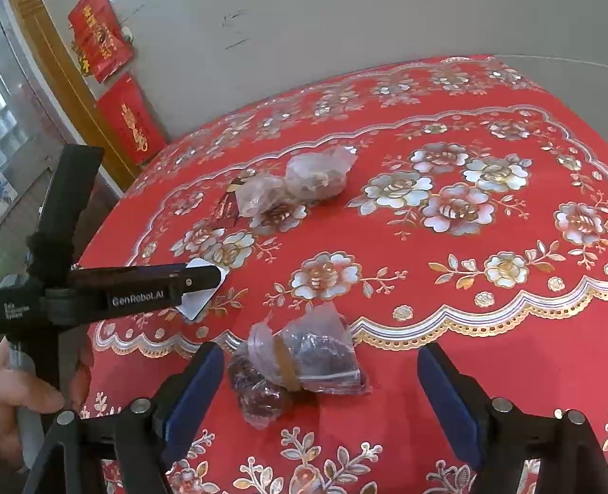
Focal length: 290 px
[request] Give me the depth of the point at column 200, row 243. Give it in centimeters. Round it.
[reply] 30 cm
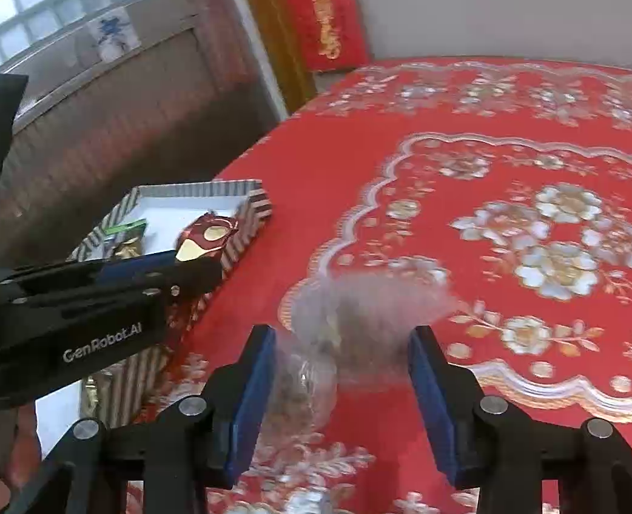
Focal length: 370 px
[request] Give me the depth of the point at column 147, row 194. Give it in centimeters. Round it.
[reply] 46 cm
